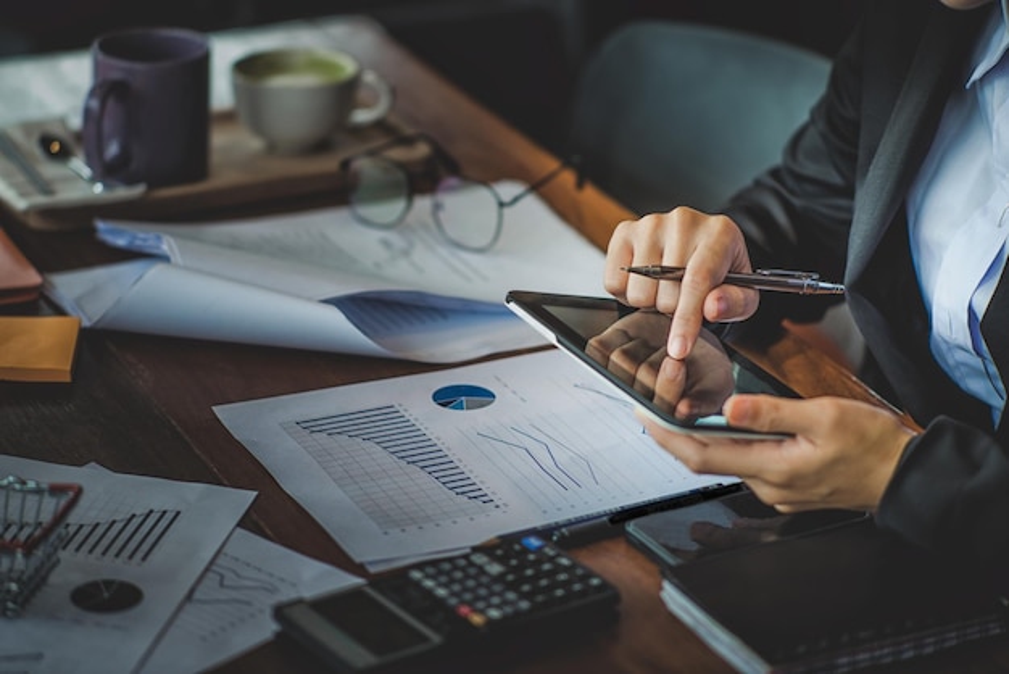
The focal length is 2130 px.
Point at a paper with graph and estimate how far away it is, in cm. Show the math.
Position in the image: (456, 452)
Opposite edges: (258, 457), (708, 476)
Size in the image = √((708 − 258)² + (476 − 457)²) = 450 px
Physical size ≈ 24.1 cm
Distance = focal length × physical size / size in the image = 2130 × 24.1 / 450 = 114.1 cm
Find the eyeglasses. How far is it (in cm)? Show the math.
Position in the image: (450, 194)
Opposite edges: (344, 178), (579, 187)
Size in the image = √((579 − 344)² + (187 − 178)²) = 235 px
Physical size ≈ 15.9 cm
Distance = focal length × physical size / size in the image = 2130 × 15.9 / 235 = 144.1 cm
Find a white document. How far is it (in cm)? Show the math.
Position in the image: (332, 282)
Opposite edges: (47, 287), (598, 278)
Size in the image = √((598 − 47)² + (287 − 278)²) = 551 px
Physical size ≈ 33.6 cm
Distance = focal length × physical size / size in the image = 2130 × 33.6 / 551 = 129.9 cm
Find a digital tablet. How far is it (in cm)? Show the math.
Position in the image: (643, 358)
Opposite edges: (508, 294), (785, 436)
Size in the image = √((785 − 508)² + (436 − 294)²) = 311 px
Physical size ≈ 16.5 cm
Distance = focal length × physical size / size in the image = 2130 × 16.5 / 311 = 113.0 cm
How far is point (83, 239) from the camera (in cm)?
137.4
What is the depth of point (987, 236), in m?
1.267
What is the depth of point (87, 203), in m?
1.391
